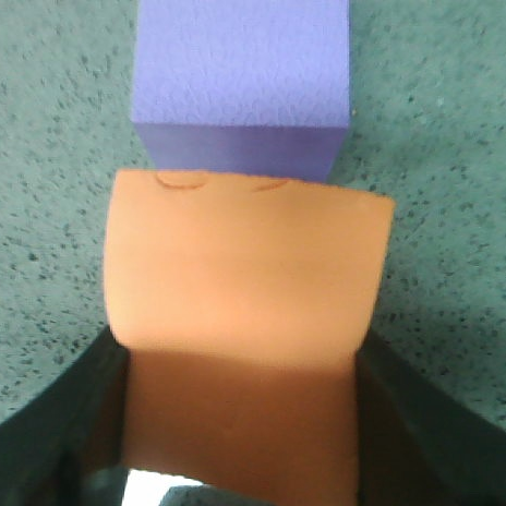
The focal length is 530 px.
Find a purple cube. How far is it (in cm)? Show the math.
Position in the image: (242, 82)
Opposite edges: (133, 91), (349, 91)
Span in the image = 349 - 133 = 216 px
Real span ≈ 5.9 cm
Distance from the camera = focal length · real span / span in the image = 530 · 5.9 / 216 = 14.5 cm
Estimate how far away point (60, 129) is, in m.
0.212
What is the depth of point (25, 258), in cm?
20.1
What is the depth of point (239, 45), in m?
0.151
